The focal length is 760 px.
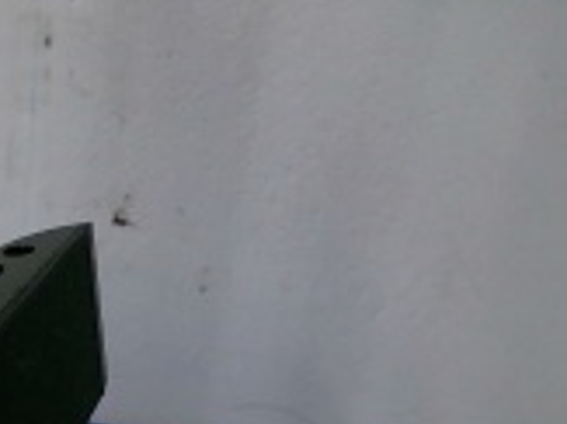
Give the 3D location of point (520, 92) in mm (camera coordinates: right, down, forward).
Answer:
(88, -45, 281)

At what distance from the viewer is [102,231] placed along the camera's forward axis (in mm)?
304

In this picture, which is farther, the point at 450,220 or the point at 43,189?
the point at 43,189

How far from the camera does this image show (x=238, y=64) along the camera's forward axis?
294mm

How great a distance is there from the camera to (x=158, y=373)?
0.994 feet

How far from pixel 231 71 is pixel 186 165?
0.133 feet

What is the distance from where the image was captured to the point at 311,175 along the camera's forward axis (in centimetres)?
29.2

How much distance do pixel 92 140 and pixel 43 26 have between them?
0.049 m

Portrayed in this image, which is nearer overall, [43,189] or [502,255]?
[502,255]

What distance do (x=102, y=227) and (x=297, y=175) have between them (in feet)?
0.266

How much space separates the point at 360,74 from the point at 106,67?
100mm

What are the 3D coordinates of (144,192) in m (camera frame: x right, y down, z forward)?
(-0.055, -0.007, 0.301)

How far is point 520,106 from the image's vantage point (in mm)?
281

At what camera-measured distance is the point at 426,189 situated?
0.287 m

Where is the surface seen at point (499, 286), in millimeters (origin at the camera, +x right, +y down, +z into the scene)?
(82, 29, 284)

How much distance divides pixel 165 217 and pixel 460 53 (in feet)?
0.426

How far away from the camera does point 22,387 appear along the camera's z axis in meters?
0.081

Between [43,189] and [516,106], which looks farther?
[43,189]

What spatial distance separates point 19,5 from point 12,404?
26.0 cm

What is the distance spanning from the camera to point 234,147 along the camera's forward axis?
296 millimetres

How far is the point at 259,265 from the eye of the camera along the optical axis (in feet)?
0.971
